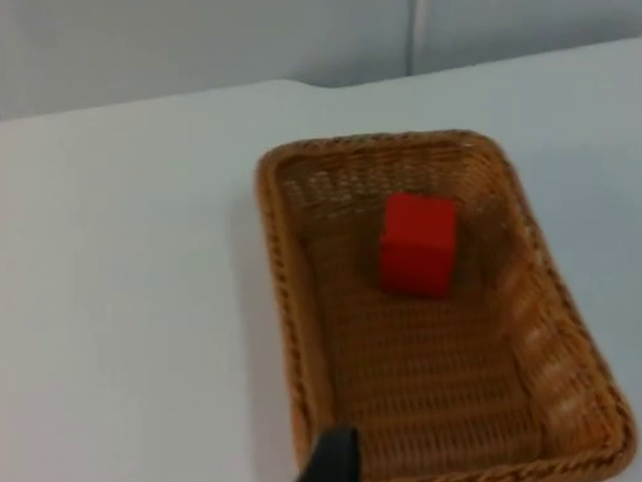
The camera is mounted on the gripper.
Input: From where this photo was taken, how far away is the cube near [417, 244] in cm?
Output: around 50.6 cm
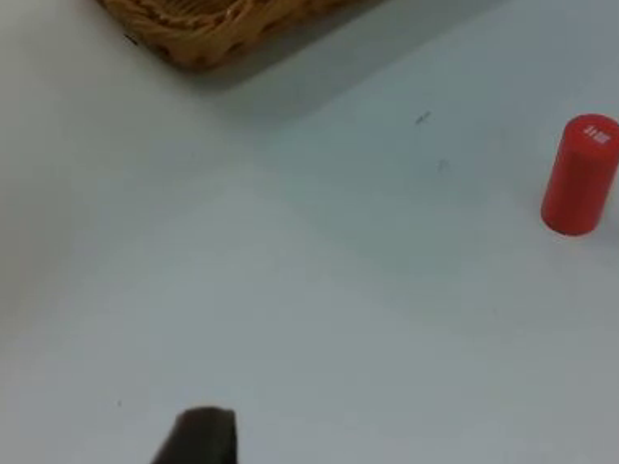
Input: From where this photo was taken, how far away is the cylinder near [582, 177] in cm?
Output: around 47.3 cm
